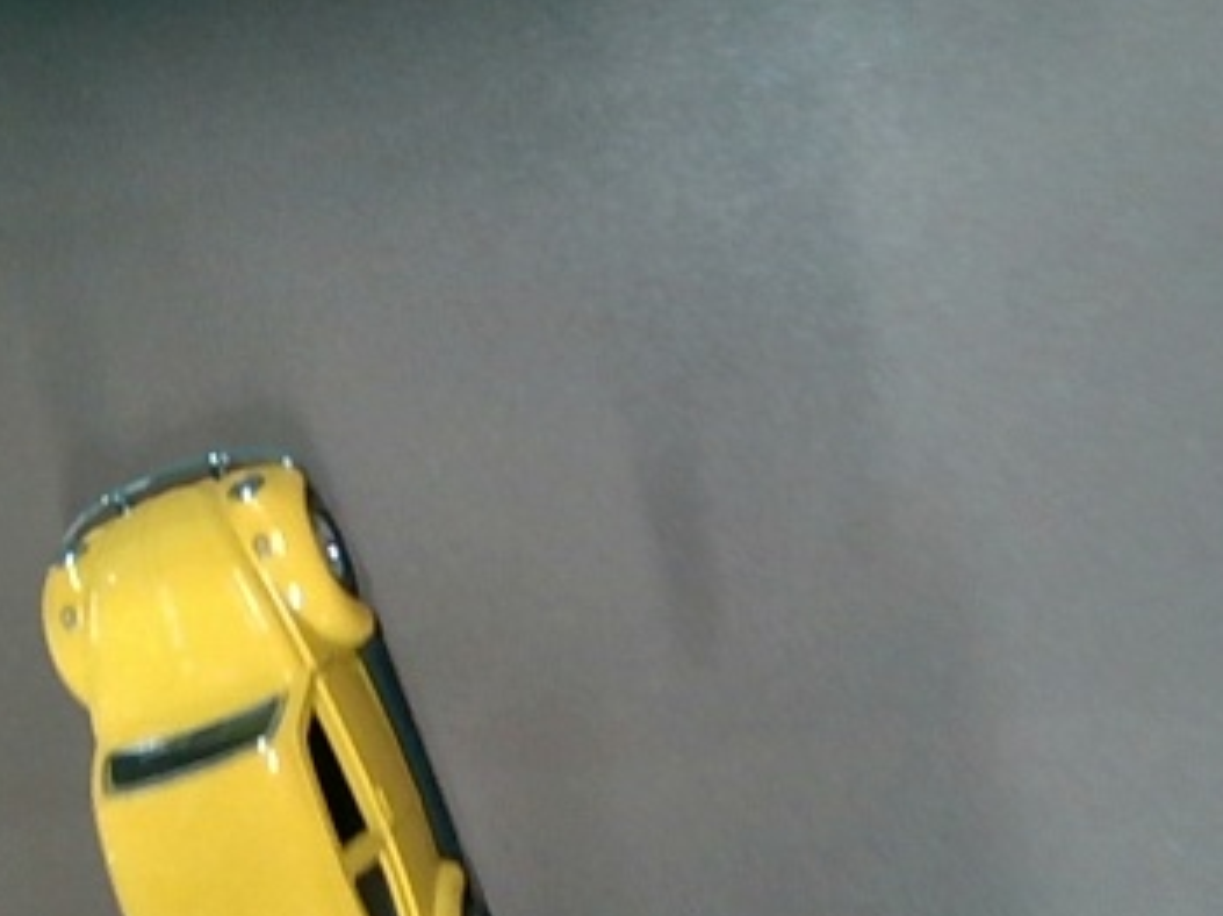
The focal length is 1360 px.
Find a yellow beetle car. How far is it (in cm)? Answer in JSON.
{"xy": [308, 914], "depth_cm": 18.9}
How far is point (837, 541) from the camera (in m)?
0.210
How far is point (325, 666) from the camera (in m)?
0.202
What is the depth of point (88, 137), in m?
0.224
